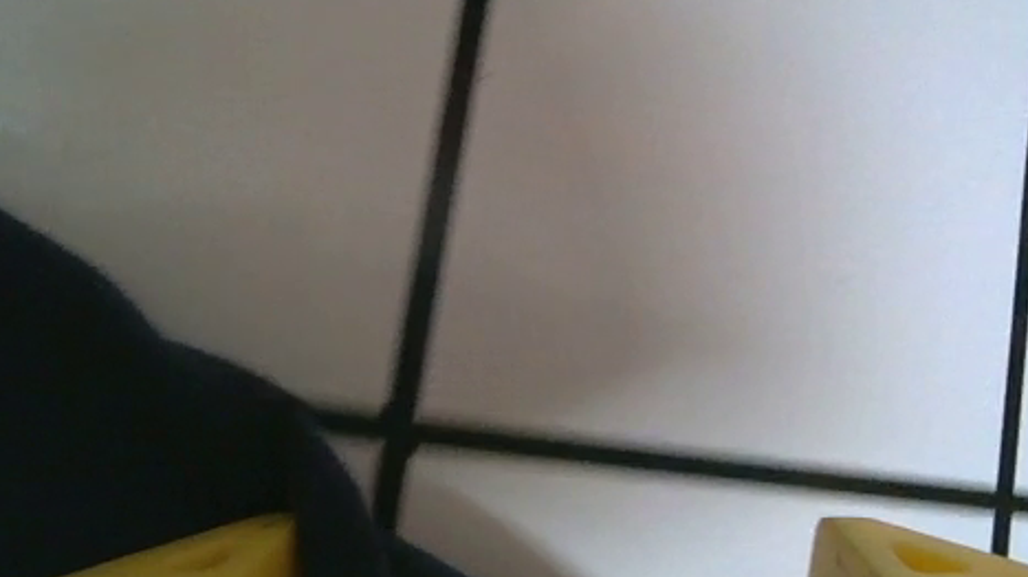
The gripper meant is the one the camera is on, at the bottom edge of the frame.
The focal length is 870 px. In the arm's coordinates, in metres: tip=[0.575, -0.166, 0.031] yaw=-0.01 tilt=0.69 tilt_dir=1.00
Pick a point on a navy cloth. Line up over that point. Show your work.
Navy cloth: pixel (38, 439)
Spot straight below the gripper: (518, 532)
Error right in the image ≈ -0.051 m
Error up in the image ≈ 0.013 m
Image right, in the arm's axes = (cos(yaw), sin(yaw)) = (cos(-0.01), sin(-0.01)) = (1.000, -0.010)
Image up, in the arm's axes = (-sin(yaw), cos(yaw)) = (0.010, 1.000)
Move = error right · image right + error up · image up = -0.051 · (1.000, -0.010) + 0.013 · (0.010, 1.000) = (-0.051, 0.014) m
New position = tip + move = (0.575, -0.166) + (-0.051, 0.014) = (0.524, -0.152) m
Length of the move = √((-0.051)² + 0.014²) = 0.053 m
Lined up before moving (within 0.02 m)? 0.053 ≥ 0.02, so no
